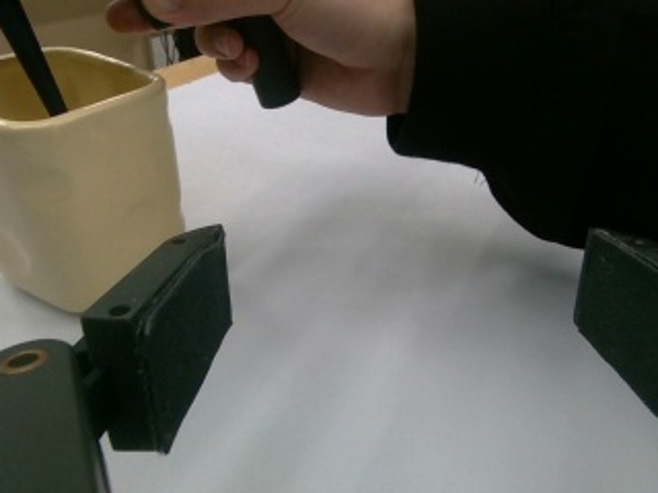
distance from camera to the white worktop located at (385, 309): 0.269 metres
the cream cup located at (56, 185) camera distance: 0.195 metres
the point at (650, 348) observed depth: 0.077 metres
